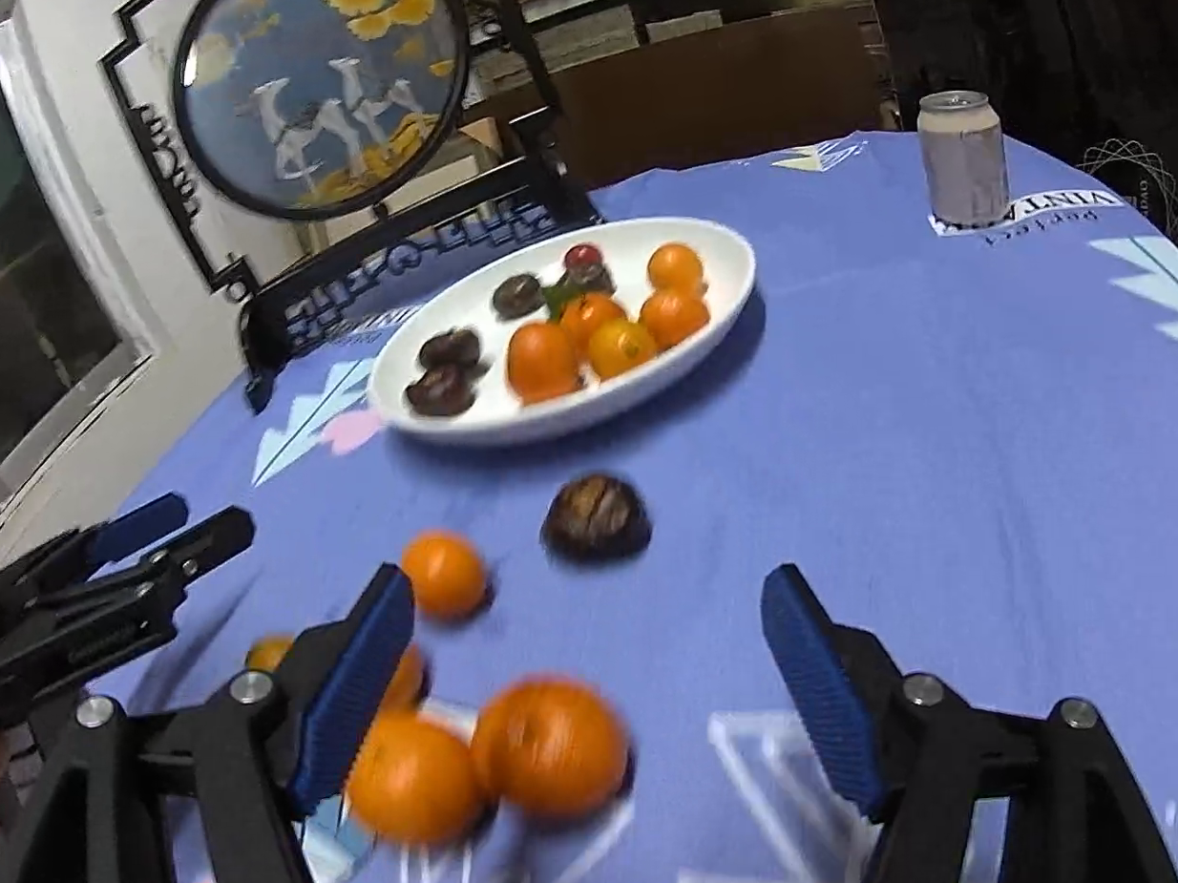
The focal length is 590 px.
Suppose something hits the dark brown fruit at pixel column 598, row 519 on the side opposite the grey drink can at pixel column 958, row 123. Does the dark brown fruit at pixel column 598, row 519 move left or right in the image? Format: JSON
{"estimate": "right"}
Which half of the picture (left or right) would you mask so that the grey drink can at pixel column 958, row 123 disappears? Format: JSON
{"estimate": "right"}
